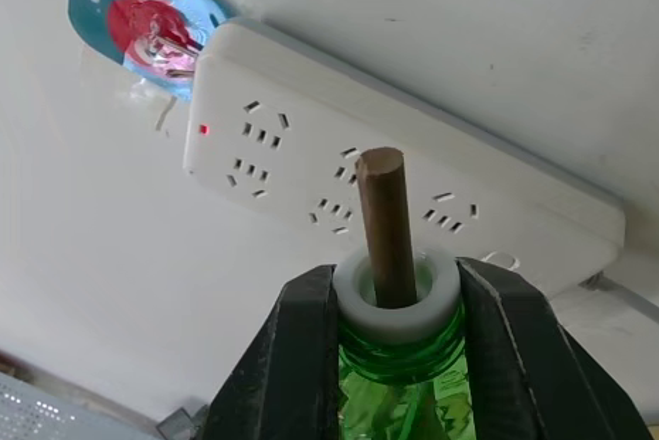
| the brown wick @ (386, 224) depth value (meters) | 0.083 |
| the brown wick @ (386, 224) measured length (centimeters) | 2.6 |
